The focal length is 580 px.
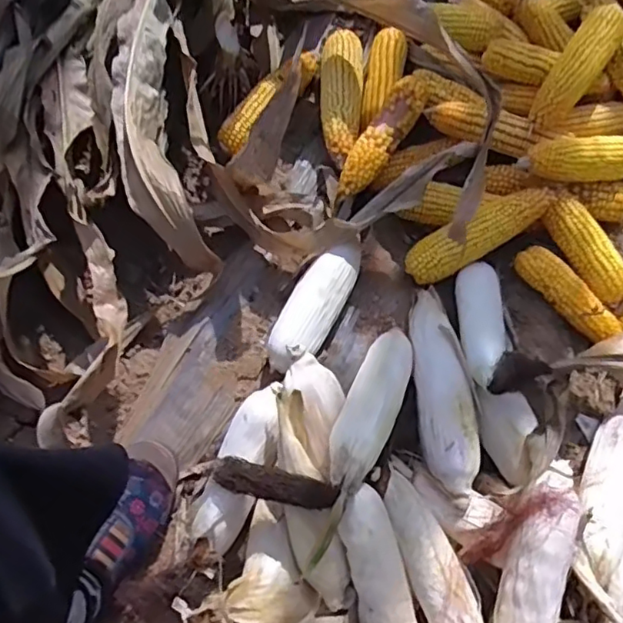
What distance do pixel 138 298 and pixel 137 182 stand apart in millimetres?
172

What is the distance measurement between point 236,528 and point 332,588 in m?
0.12

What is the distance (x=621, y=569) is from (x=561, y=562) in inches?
4.20

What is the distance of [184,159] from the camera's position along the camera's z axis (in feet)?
2.71

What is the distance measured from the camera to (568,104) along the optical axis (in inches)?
27.66

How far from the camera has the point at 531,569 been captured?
0.54m

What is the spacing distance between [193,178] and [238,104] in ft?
0.41

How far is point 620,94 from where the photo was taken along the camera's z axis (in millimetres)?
773

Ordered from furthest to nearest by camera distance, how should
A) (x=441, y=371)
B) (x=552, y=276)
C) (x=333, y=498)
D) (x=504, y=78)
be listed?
(x=504, y=78) → (x=552, y=276) → (x=441, y=371) → (x=333, y=498)

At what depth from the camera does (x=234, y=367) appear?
696 millimetres

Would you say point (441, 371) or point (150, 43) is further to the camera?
point (150, 43)

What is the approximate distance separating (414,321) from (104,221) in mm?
396

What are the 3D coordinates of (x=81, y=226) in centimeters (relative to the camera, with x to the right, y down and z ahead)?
(-26.2, -9.7, 66.4)

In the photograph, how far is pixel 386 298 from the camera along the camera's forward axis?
0.73 metres

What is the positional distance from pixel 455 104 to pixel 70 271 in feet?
1.75

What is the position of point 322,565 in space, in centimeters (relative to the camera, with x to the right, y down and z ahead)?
(1.1, 25.0, 57.5)

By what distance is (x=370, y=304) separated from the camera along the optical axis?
732mm

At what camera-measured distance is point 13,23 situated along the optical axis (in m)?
0.72

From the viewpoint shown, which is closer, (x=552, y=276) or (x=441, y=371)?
(x=441, y=371)

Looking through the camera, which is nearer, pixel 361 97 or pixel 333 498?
pixel 333 498

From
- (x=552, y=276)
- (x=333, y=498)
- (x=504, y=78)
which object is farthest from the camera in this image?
(x=504, y=78)

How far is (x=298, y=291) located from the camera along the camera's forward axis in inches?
27.54

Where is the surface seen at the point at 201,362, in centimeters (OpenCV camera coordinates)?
(-13.0, 6.1, 69.2)
